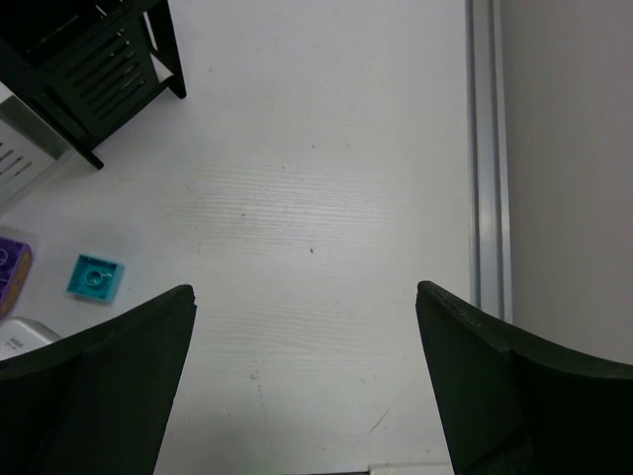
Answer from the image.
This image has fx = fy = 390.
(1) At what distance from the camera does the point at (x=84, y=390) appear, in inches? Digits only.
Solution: 3.1
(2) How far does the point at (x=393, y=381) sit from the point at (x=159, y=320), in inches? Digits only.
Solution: 12.2
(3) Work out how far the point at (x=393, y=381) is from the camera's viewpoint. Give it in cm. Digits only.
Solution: 37.8
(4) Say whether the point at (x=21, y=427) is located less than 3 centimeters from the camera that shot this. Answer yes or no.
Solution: No
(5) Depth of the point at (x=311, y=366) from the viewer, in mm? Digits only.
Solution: 363
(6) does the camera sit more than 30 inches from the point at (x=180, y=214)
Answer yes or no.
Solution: No
